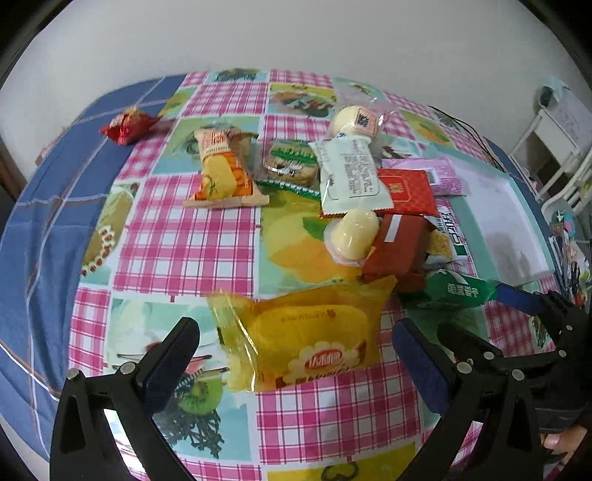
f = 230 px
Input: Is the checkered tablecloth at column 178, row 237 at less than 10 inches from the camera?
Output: yes
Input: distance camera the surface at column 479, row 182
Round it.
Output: 12 inches
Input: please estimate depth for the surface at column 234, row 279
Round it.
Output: 6 inches
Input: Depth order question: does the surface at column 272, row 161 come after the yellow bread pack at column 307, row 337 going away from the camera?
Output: yes
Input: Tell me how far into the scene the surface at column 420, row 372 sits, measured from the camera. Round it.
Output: 3 inches
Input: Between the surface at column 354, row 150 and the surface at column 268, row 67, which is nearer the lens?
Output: the surface at column 354, row 150
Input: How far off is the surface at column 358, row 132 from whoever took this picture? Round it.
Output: 8 inches
